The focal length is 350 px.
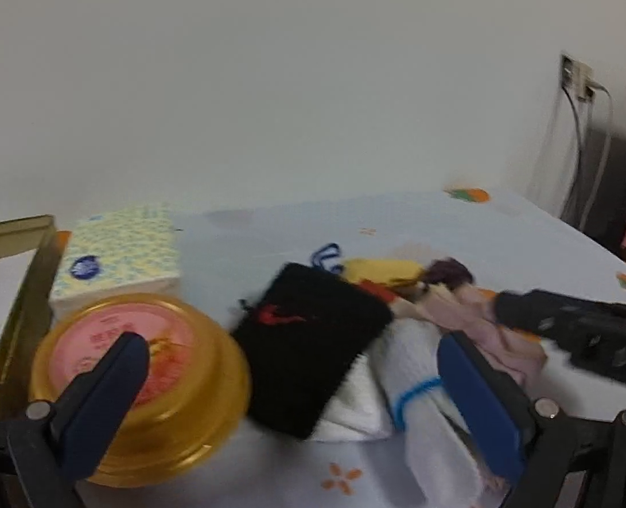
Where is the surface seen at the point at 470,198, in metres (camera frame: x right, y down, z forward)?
(0.272, -0.092, 0.556)

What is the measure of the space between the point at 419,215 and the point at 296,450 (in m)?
0.371

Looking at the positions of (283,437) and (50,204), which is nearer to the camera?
(283,437)

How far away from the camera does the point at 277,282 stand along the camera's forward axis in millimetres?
222

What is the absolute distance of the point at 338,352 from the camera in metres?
0.176

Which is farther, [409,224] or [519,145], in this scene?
[519,145]

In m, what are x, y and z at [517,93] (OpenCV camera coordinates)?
(0.376, -0.283, 0.511)

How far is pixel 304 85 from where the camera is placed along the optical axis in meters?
0.377

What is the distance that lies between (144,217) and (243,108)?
176 millimetres

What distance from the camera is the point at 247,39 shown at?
325 mm

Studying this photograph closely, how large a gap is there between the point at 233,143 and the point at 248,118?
3.3 cm

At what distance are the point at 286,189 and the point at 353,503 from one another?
0.365 meters

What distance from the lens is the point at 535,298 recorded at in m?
0.134

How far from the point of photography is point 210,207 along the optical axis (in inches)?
16.06

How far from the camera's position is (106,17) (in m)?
0.252

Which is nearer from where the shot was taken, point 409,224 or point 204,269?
point 204,269

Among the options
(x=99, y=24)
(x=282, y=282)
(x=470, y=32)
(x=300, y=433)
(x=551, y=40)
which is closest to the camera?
(x=300, y=433)

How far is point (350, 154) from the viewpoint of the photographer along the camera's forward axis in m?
0.447

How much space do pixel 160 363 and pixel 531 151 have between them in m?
0.736

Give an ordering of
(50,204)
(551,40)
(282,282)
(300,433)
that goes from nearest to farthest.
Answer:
(300,433) < (282,282) < (50,204) < (551,40)

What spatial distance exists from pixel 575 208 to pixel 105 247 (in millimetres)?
1021

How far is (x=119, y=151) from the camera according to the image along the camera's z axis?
13.01 inches

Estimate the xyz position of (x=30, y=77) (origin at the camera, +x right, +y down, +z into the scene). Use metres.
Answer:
(-0.295, -0.182, 0.244)
